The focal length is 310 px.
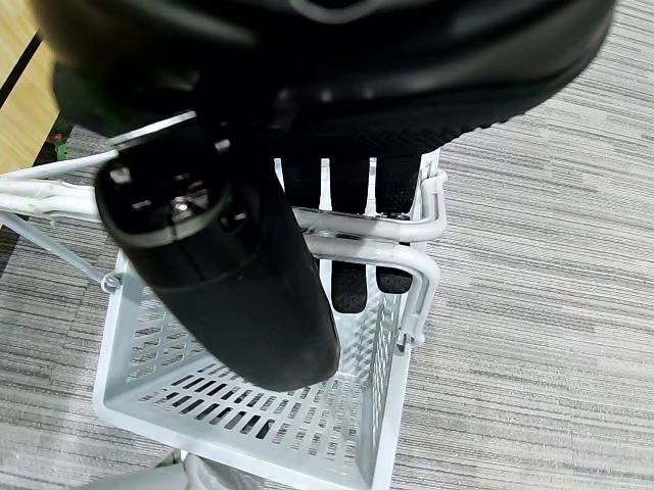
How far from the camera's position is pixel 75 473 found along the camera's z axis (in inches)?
20.07

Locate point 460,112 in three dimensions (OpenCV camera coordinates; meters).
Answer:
(0.024, -0.025, 0.054)

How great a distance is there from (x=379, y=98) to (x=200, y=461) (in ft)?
0.97

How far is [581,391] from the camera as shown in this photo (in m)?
0.61

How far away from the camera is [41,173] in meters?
0.19

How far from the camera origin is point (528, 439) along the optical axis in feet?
1.90

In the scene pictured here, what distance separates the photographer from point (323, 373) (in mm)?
109

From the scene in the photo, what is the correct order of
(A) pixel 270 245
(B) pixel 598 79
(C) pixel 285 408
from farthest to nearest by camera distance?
(B) pixel 598 79 → (C) pixel 285 408 → (A) pixel 270 245

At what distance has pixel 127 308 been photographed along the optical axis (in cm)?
27.6

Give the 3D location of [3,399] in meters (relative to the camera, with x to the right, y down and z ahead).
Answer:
(-0.570, 0.260, 0.531)

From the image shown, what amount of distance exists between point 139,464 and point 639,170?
1.32 m

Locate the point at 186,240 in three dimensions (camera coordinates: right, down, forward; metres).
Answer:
(-0.025, -0.002, 0.054)

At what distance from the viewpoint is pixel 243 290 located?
6.7cm

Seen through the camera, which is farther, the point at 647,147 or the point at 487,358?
the point at 647,147

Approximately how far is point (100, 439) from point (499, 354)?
0.76m

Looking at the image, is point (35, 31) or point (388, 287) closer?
point (388, 287)

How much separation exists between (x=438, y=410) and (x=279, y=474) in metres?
0.45

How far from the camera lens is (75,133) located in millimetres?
691

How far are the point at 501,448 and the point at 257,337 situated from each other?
0.69 metres

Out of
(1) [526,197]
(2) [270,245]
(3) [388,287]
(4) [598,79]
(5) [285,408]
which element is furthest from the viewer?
(4) [598,79]

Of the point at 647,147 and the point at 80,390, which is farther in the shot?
the point at 647,147

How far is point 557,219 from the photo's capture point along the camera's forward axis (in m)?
0.74

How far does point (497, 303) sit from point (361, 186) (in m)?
0.66
